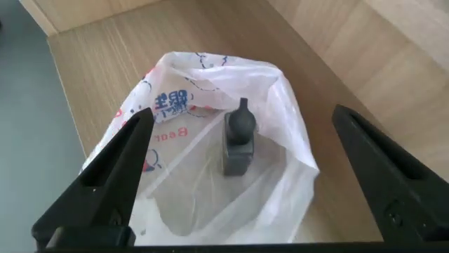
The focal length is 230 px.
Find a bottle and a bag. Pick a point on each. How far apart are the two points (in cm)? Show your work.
Bottle: at (239, 127), depth ≈ 25.4 cm
Bag: at (200, 207), depth ≈ 34.0 cm
Difference across the image ≈ 13.1 cm
Depth difference = 34.0 − 25.4 = 8.6 cm
Straight-line distance = √(difference across the image² + depth difference²) = √(13.1² + 8.6²) = 15.7 cm
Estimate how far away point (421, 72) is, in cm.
31.9
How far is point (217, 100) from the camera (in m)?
0.383
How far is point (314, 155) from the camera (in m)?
0.386
